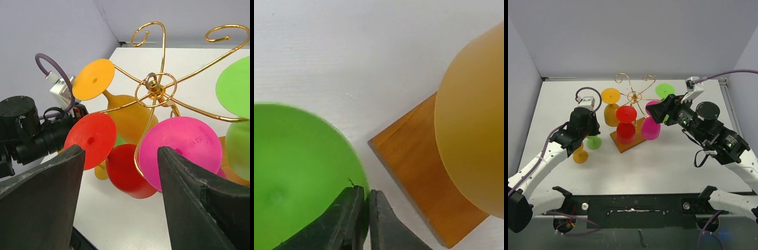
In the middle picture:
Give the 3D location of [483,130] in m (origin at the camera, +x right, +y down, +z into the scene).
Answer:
(0.033, 0.002, 0.107)

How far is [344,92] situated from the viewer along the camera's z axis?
321 millimetres

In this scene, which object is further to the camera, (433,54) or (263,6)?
(433,54)

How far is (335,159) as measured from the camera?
168 millimetres

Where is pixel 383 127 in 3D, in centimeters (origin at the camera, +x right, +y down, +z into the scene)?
(0.4, 0.2, 32.3)

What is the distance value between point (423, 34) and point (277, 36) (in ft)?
0.45

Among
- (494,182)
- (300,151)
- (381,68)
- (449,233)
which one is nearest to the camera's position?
(494,182)

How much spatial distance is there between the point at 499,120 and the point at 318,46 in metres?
0.25

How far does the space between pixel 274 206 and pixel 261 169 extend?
0.84 inches

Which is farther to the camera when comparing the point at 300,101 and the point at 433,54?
the point at 433,54

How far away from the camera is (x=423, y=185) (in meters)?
0.31

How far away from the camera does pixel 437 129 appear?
13.8 centimetres

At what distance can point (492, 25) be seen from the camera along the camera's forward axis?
0.36 meters

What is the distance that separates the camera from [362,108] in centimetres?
32.2

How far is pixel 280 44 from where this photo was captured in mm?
316

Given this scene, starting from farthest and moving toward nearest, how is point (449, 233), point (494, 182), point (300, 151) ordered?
point (449, 233)
point (300, 151)
point (494, 182)

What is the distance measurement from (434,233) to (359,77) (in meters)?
0.16

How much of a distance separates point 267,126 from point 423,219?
7.77 inches

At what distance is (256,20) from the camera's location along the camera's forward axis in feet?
1.03

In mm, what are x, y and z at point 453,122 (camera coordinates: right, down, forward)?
(26, -1, 122)

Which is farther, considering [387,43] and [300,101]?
[387,43]

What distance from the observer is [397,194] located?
12.52 inches

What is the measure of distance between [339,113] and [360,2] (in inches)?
4.30
